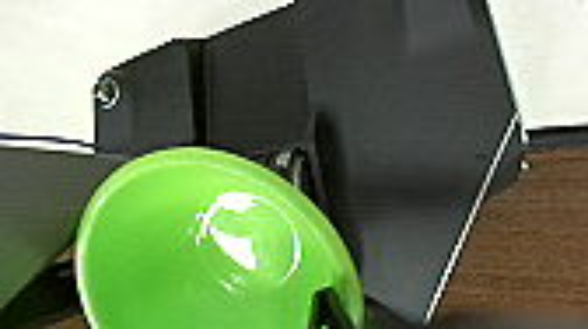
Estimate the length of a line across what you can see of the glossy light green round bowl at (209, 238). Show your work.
Physical span ≈ 11.0 cm
Edges: (78, 238), (341, 238)
Span in pixels = 341 - 78 = 263 px
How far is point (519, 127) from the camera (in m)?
0.332
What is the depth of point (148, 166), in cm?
11.9
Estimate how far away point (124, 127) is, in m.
0.555
